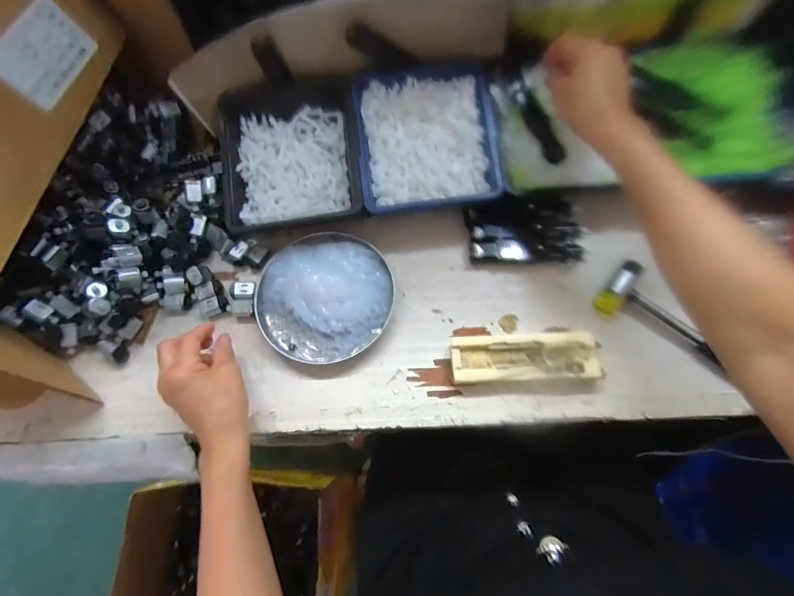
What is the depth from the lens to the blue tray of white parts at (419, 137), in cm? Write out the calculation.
Edge pixels: (416, 67), (434, 208)
Real size parallel to the image plane ≈ 15.6 cm
Size in the image = √((434 - 416)² + (208 - 67)²) = 142 px
Focal length ≈ 400 px
Depth = focal length · real size / size in the image = 400 · 15.6 / 142 = 43.9 cm
